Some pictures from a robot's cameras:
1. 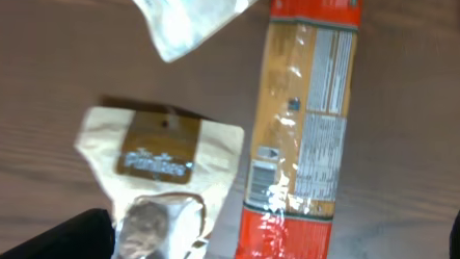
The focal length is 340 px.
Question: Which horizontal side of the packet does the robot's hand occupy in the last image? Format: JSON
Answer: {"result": "left"}

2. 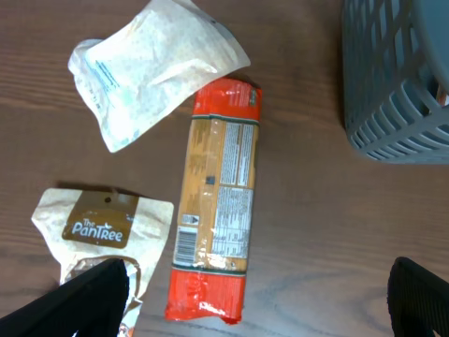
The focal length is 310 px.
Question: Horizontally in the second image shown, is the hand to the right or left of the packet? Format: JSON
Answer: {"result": "right"}

